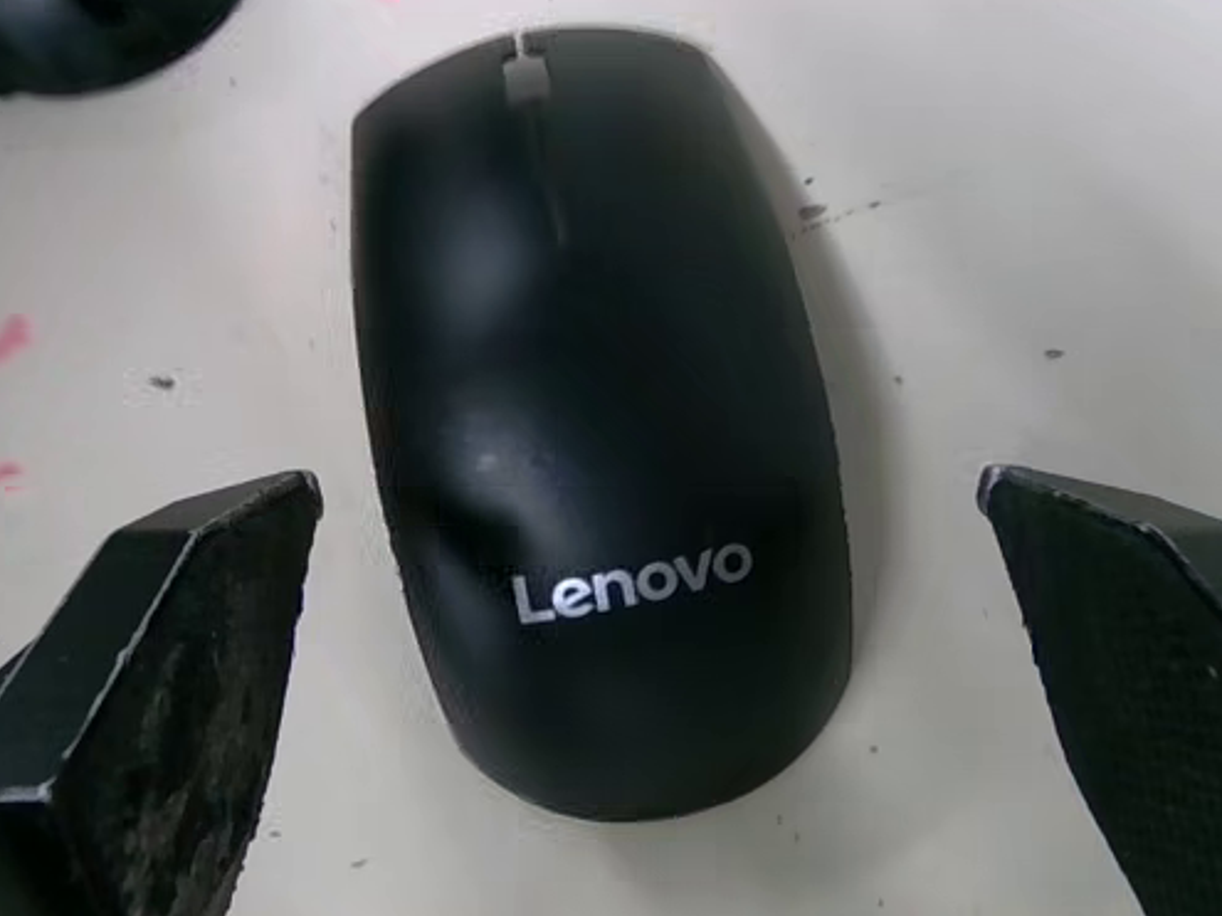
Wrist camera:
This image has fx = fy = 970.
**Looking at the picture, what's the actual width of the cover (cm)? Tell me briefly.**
A grasp on the cover requires a jaw opening of about 5.9 centimeters.

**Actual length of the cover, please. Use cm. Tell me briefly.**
The physical length of the cover comes to roughly 11.6 centimeters.

